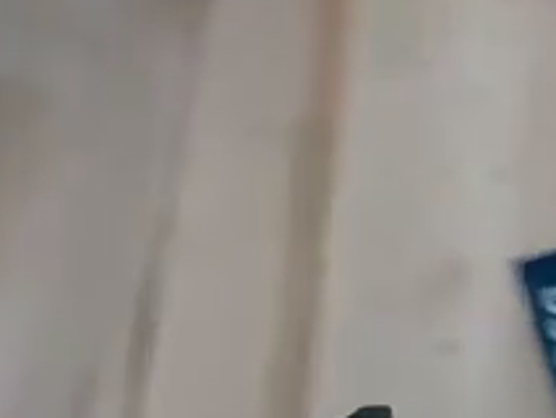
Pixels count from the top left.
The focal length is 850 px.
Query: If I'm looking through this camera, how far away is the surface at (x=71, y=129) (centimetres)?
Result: 26.2 cm
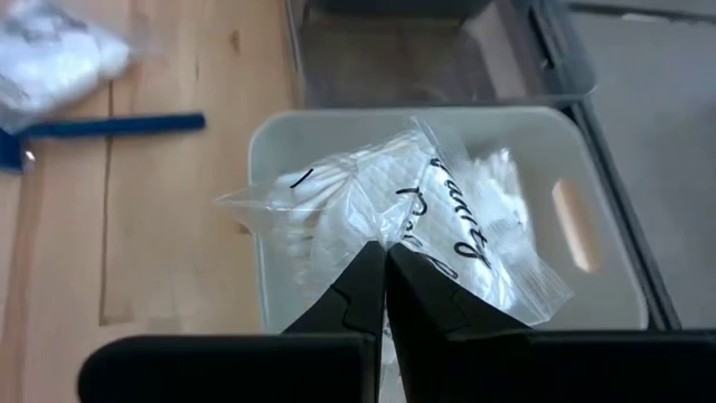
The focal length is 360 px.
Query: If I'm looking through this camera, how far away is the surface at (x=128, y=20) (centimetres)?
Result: 26.4 cm
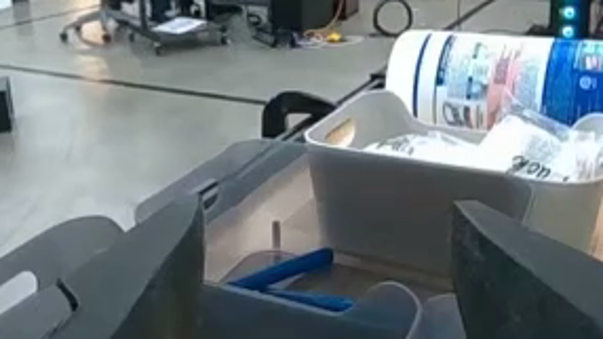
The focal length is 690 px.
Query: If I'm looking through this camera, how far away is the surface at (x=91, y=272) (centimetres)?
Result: 7.7 cm
